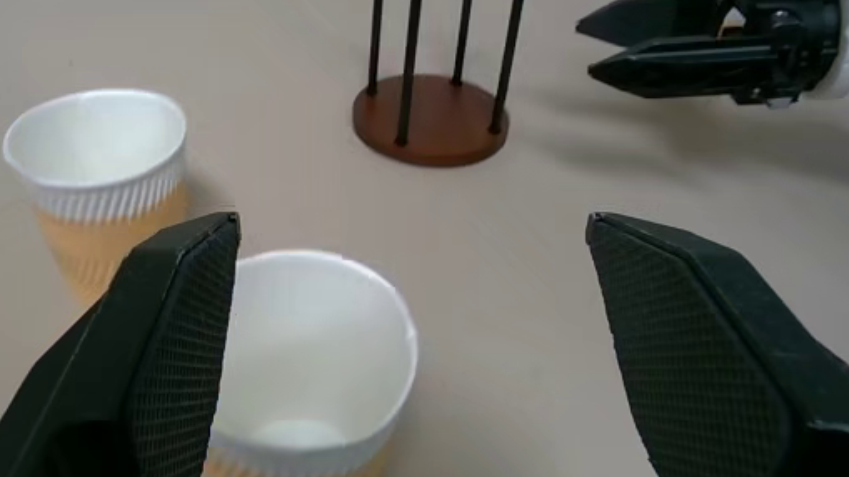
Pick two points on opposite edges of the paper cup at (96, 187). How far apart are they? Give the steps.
Physical size ≈ 6.4 cm
Edge pixels: (37, 218), (184, 144)
Size in pixels = √((184 - 37)² + (218 - 144)²) = 165 px
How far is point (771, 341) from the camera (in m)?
0.064
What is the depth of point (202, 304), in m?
0.083
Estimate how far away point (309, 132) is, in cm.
42.5
